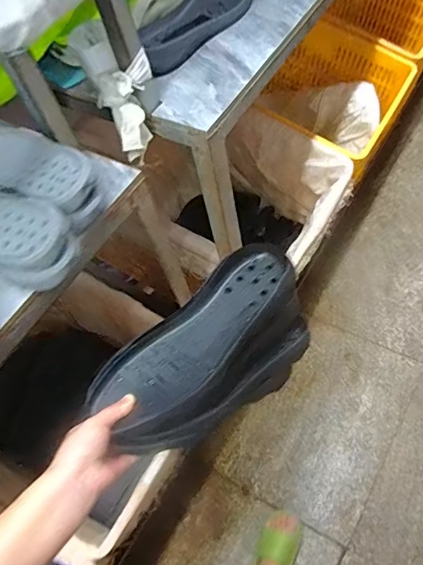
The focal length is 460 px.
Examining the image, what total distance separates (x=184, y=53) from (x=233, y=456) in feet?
3.453

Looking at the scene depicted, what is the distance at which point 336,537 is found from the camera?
3.813 ft

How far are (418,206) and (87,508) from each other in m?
1.730

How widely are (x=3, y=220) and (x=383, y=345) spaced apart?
1.210 metres

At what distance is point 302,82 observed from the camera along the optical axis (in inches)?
69.19

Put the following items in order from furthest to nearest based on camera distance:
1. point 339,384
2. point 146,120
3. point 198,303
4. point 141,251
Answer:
1. point 141,251
2. point 339,384
3. point 146,120
4. point 198,303

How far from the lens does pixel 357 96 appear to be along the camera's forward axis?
1502 millimetres

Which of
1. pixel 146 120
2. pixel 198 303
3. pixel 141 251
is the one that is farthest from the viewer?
pixel 141 251

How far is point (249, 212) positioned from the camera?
1.621 m

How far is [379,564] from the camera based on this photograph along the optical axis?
1104mm

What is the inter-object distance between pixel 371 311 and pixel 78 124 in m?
1.044

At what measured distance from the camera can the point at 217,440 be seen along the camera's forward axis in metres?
1.369

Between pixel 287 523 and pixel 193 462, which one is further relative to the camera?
pixel 193 462

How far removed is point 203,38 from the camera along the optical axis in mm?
849

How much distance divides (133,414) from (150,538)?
0.915 meters

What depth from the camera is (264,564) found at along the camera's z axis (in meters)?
1.072

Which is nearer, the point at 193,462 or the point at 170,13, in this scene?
the point at 170,13

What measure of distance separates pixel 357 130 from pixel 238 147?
409 mm

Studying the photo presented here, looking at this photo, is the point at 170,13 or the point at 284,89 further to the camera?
the point at 284,89

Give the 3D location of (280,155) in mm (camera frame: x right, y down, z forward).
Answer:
(204, -357, 1360)

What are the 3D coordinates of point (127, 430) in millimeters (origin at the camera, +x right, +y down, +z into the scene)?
(-90, 164, 504)

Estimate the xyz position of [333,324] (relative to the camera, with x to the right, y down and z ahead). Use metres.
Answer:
(0.418, 0.147, 1.534)

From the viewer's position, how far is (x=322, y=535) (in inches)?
46.31
